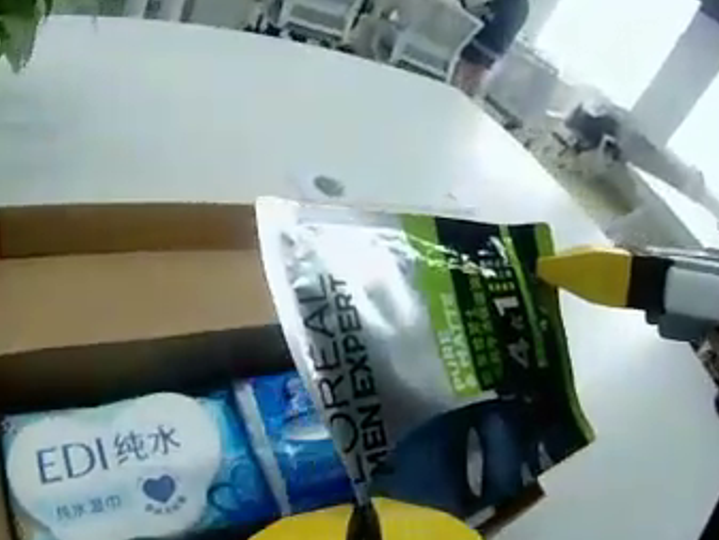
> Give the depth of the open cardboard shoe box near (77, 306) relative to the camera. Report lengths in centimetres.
22.3 centimetres
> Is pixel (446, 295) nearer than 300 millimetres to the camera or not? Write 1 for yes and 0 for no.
1
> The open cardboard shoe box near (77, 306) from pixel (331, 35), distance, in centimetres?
310.7 centimetres
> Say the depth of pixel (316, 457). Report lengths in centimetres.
22.9 centimetres
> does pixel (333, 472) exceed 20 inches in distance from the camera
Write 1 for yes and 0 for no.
0
